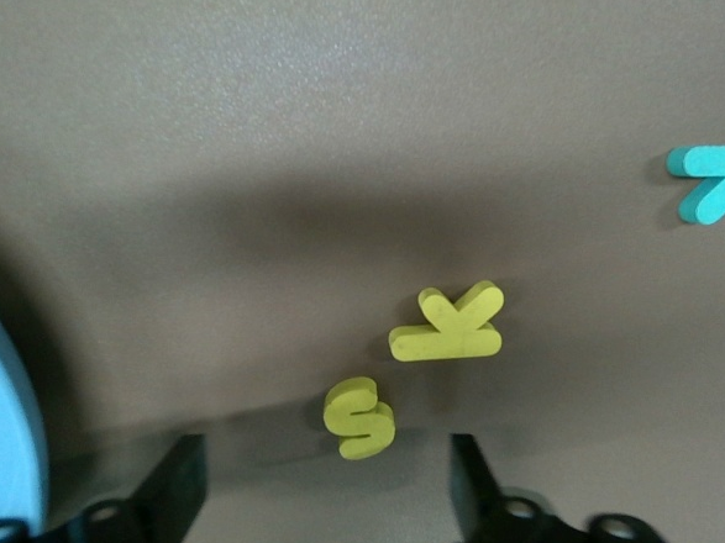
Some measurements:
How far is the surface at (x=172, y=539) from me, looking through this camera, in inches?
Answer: about 5.0 in
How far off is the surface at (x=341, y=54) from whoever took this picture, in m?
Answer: about 0.127 m
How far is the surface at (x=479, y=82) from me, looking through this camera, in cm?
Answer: about 13.1 cm
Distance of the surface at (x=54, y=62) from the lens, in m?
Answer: about 0.124 m
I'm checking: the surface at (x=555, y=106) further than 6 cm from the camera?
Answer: yes
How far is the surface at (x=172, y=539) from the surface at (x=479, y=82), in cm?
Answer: about 14.9 cm
